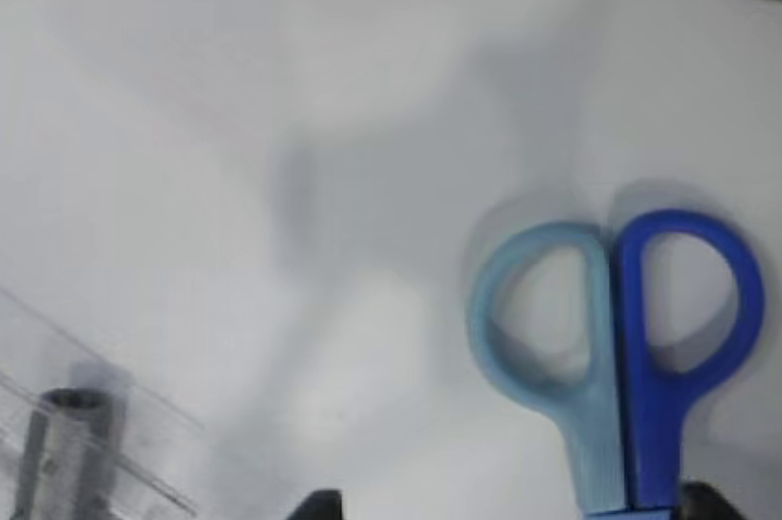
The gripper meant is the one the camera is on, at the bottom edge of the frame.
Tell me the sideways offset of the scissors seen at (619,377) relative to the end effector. Right: 0.9in
